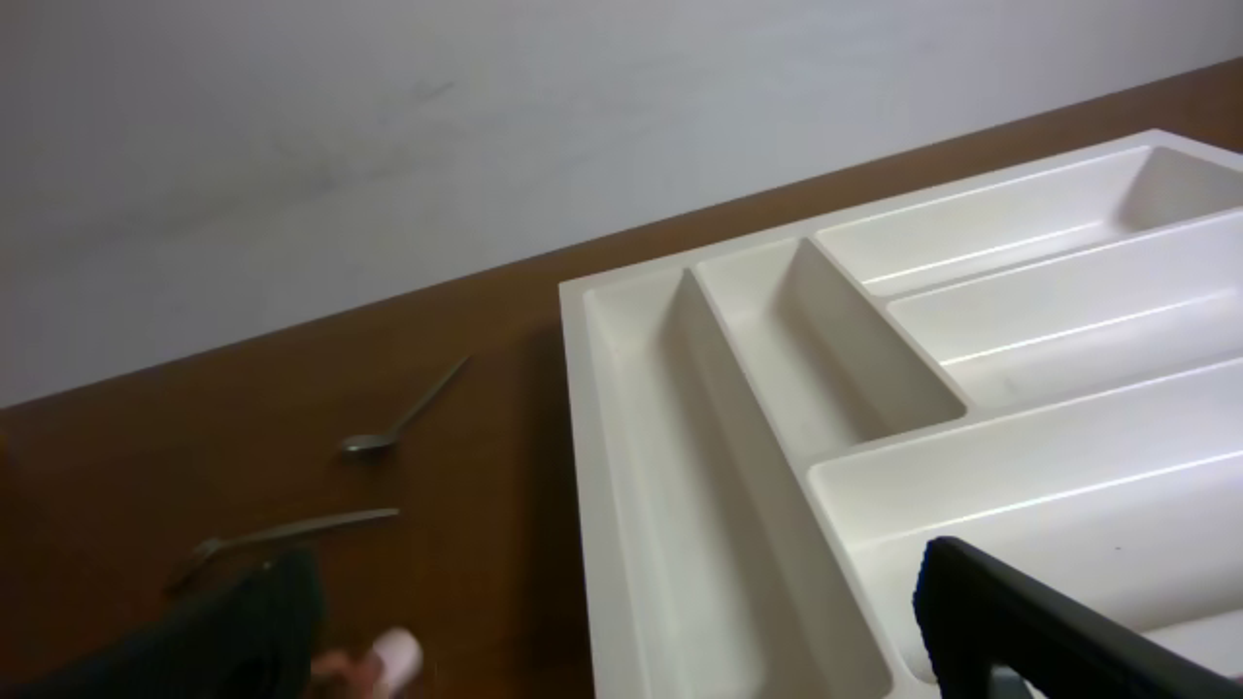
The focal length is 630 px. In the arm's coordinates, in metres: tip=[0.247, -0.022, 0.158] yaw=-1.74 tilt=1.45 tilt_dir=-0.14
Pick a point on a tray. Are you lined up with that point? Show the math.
Tray: at (929, 366)
Where the gripper would land if lowered straight down: below the image
Error right in the image ≈ 0.119 m
Error up in the image ≈ 0.178 m
Image right, in the arm's axes = (cos(yaw), sin(yaw)) = (cos(-1.74), sin(-1.74)) = (-0.168, -0.986)
Image up, in the arm's axes = (-sin(yaw), cos(yaw)) = (0.986, -0.168)
Move = error right × image right + error up × image up = 0.119 × (-0.168, -0.986) + 0.178 × (0.986, -0.168) = (0.156, -0.147) m
Goal = tip + move = (0.247, -0.022) + (0.156, -0.147) = (0.403, -0.169) m
Length of the move = √(0.156² + (-0.147)²) = 0.214 m
Lined up (within 0.02 m)? 0.214 ≥ 0.02, so no
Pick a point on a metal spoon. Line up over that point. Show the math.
Metal spoon: at (364, 443)
Where the gripper would land if lowered straight down: below the image
Error right in the image ≈ -0.215 m
Error up in the image ≈ 0.256 m
Image right, in the arm's axes = (cos(yaw), sin(yaw)) = (cos(-1.74), sin(-1.74)) = (-0.168, -0.986)
Image up, in the arm's axes = (-sin(yaw), cos(yaw)) = (0.986, -0.168)
Move = error right × image right + error up × image up = -0.215 × (-0.168, -0.986) + 0.256 × (0.986, -0.168) = (0.289, 0.169) m
Goal = tip + move = (0.247, -0.022) + (0.289, 0.169) = (0.536, 0.147) m
Length of the move = √(0.289² + 0.169²) = 0.335 m
Lined up before moving (within 0.02 m)? 0.335 ≥ 0.02, so no
